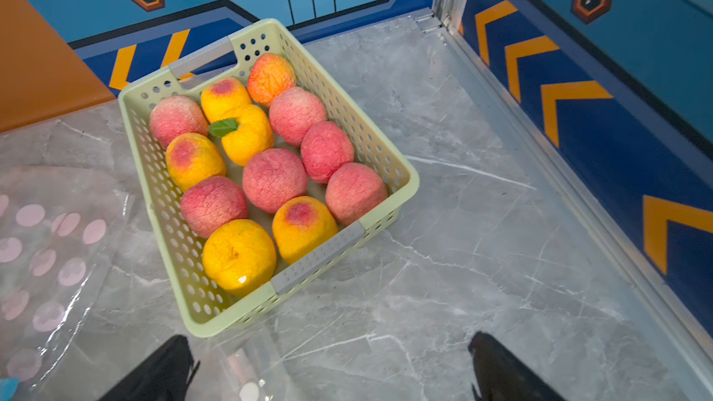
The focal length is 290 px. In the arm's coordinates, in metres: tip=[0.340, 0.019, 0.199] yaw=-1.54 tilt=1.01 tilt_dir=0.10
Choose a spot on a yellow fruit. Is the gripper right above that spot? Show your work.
Yellow fruit: at (239, 255)
Where the gripper would land: (355, 364)
Gap right in the picture ≈ -0.097 m
Gap up in the picture ≈ 0.076 m
Picture right, in the arm's axes = (cos(yaw), sin(yaw)) = (cos(-1.54), sin(-1.54)) = (0.031, -1.000)
Picture up, in the arm's axes = (-sin(yaw), cos(yaw)) = (1.000, 0.031)
Move = gap right * picture right + gap up * picture up = -0.097 * (0.031, -1.000) + 0.076 * (1.000, 0.031) = (0.073, 0.099) m
Target = tip + move = (0.340, 0.019) + (0.073, 0.099) = (0.413, 0.118) m
Length of the move = sqrt(0.073^2 + 0.099^2) = 0.123 m
Lined up (within 0.02 m)? 0.123 >= 0.02, so no
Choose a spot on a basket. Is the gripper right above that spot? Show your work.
Basket: at (177, 247)
Where the gripper would land: (355, 364)
Gap right in the picture ≈ -0.147 m
Gap up in the picture ≈ 0.080 m
Picture right, in the arm's axes = (cos(yaw), sin(yaw)) = (cos(-1.54), sin(-1.54)) = (0.031, -1.000)
Picture up, in the arm's axes = (-sin(yaw), cos(yaw)) = (1.000, 0.031)
Move = gap right * picture right + gap up * picture up = -0.147 * (0.031, -1.000) + 0.080 * (1.000, 0.031) = (0.075, 0.149) m
Target = tip + move = (0.340, 0.019) + (0.075, 0.149) = (0.415, 0.168) m
Length of the move = sqrt(0.075^2 + 0.149^2) = 0.167 m
Lined up (within 0.02 m)? 0.167 >= 0.02, so no
